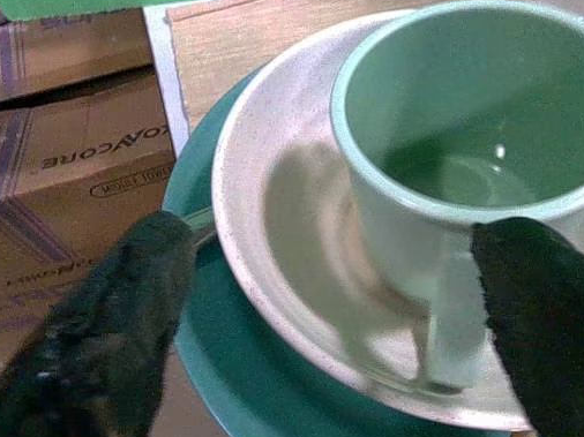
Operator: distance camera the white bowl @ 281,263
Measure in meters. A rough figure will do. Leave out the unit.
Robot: 0.17
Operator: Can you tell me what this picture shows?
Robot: A pale green cup sits in a speckled whitish dish on top of a darker green plate, with printed brown boxes to the left and two dark gripper fingers at the bottom edge.
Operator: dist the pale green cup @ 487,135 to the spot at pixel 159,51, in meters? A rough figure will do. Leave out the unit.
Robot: 0.20
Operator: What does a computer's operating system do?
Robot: It manages the computer's hardware and lets other programs run on it.
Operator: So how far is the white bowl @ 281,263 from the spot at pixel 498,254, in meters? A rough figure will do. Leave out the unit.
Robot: 0.09
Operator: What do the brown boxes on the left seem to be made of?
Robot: Cardboard
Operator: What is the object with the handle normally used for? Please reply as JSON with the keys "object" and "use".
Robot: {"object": "cup", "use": "holding drinks"}
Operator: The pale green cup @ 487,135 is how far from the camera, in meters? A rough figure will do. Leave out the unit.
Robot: 0.18
